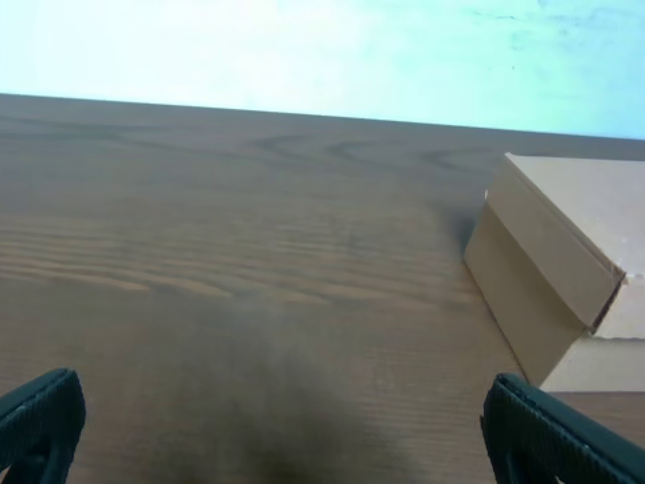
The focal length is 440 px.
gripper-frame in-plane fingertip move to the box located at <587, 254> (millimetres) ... right: 162 / down: 34
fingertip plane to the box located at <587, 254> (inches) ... 5.2
